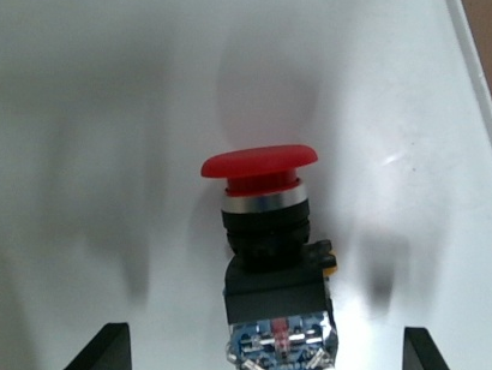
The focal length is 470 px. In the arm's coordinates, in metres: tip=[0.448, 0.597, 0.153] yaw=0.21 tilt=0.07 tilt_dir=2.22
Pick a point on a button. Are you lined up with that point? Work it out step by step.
Button: at (269, 263)
Going straight down, the gripper lands at: (271, 338)
Gap right in the picture ≈ 0.001 m
Gap up in the picture ≈ 0.029 m
Picture right, in the arm's axes = (cos(yaw), sin(yaw)) = (cos(0.21), sin(0.21)) = (0.978, 0.208)
Picture up, in the arm's axes = (-sin(yaw), cos(yaw)) = (-0.208, 0.978)
Move = gap right × picture right + gap up × picture up = 0.001 × (0.978, 0.208) + 0.029 × (-0.208, 0.978) = (-0.005, 0.029) m
Target = tip + move = (0.448, 0.597) + (-0.005, 0.029) = (0.443, 0.626) m
Length of the move = √((-0.005)² + 0.029²) = 0.029 m
Lined up (within 0.02 m)? 0.029 ≥ 0.02, so no
